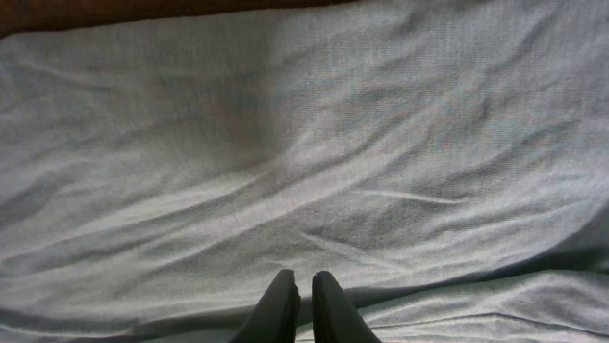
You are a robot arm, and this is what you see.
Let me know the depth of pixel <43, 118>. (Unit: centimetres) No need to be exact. 12
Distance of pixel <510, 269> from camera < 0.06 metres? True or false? False
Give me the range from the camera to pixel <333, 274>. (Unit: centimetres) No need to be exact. 13
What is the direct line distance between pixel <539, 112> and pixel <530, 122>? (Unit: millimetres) 4
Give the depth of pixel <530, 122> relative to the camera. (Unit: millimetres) 102
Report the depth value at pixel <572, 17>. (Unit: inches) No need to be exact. 3
